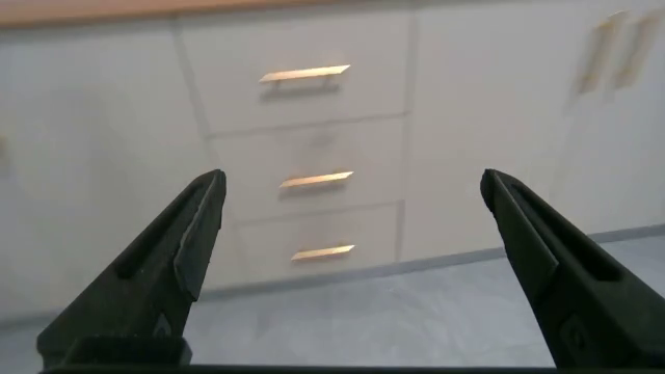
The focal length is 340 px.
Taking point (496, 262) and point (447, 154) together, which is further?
point (496, 262)

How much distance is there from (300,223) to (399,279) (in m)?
0.388

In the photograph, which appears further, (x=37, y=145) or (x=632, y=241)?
(x=632, y=241)

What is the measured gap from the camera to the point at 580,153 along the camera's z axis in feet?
2.668

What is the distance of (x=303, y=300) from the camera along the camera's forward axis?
96.7 centimetres

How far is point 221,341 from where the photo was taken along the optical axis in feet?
2.925

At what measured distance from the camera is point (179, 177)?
0.694 metres

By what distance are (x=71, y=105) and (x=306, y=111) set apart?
40.8 cm

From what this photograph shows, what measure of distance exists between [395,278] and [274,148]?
0.564 m

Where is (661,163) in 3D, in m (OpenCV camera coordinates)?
(0.860, -0.067, 0.874)

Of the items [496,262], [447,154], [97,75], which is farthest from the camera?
[496,262]

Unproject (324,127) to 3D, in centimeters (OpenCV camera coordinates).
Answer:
(-1.0, -12.2, 67.4)

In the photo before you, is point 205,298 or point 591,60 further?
point 205,298

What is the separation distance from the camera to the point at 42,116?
0.593 metres

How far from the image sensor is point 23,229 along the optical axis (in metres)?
0.722

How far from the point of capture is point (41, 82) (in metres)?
0.560

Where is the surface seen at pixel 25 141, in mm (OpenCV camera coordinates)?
(-551, -87, 614)

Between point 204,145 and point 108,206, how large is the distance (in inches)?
10.10

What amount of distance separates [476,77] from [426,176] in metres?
0.231

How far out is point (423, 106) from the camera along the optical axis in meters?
0.680

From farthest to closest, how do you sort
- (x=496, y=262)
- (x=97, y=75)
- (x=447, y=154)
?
(x=496, y=262) → (x=447, y=154) → (x=97, y=75)

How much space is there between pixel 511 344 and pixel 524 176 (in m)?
0.418

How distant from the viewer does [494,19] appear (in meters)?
0.601
